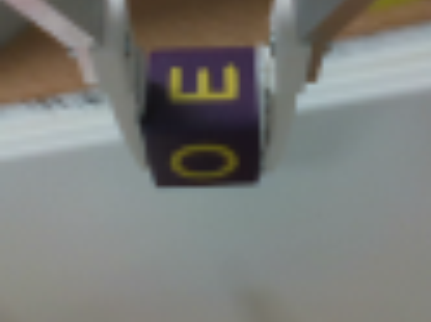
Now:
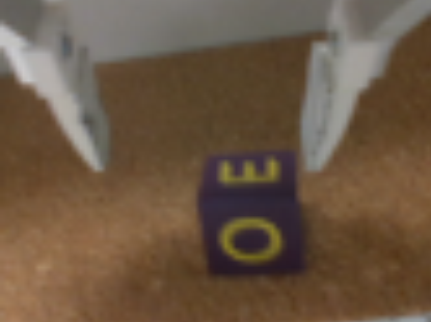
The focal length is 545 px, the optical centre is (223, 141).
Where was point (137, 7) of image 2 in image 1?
out of view
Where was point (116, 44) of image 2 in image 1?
out of view
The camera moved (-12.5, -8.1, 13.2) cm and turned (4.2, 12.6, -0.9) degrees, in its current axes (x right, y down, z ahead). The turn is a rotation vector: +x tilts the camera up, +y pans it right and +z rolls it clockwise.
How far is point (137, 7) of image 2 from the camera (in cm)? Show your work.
Same point in image 1: out of view, so can't triangulate
Estimated depth ≈ 39.6 cm
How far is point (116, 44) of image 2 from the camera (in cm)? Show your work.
Same point in image 1: out of view, so can't triangulate
Estimated depth ≈ 41.2 cm
